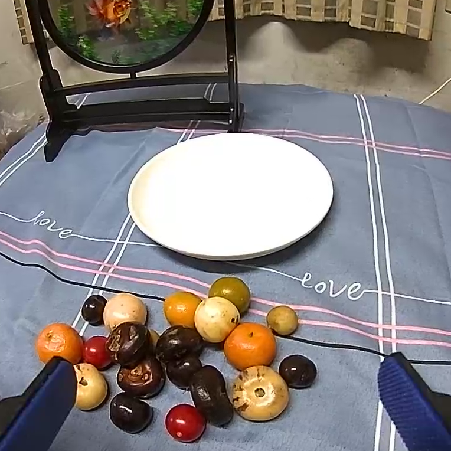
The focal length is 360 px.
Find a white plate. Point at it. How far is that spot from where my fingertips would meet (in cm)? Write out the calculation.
Where the fingertips would meet: at (232, 353), depth: about 12.9 cm
White plate: at (228, 194), depth: about 47.7 cm
Ahead = object depth - fingertip depth = 47.7 - 12.9 = 34.8 cm
Right of the fingertips: about -0.2 cm
Down from the fingertips: about -11.5 cm
Straight-line distance = sqrt(ahead^2 + right^2 + down^2) = sqrt(34.8^2 + (-0.2)^2 + (-11.5)^2) = 36.7 cm
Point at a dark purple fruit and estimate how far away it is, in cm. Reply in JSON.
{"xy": [130, 413], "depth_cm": 26.8}
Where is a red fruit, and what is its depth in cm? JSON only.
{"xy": [186, 424], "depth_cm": 25.9}
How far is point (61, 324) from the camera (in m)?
0.318
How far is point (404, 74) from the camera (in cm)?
99.1
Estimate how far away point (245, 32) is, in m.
1.033
